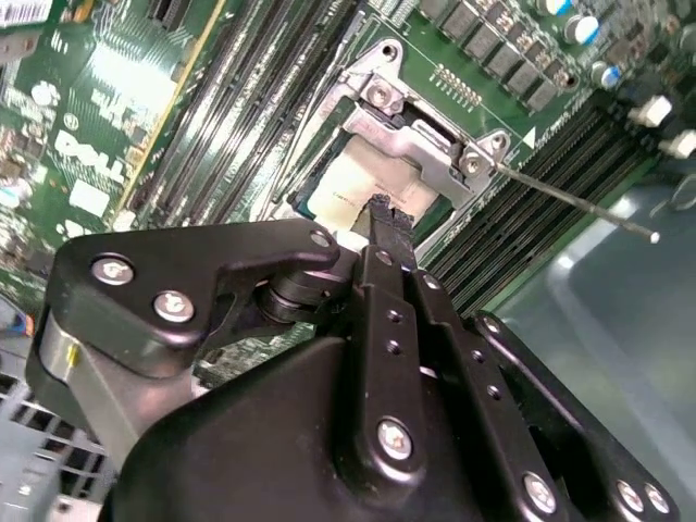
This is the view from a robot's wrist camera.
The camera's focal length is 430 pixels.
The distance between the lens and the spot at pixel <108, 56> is 148 mm.
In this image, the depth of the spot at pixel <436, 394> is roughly 88 mm.
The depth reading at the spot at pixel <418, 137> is 154 mm.
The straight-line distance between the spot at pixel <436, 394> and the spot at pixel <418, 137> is 97 mm.
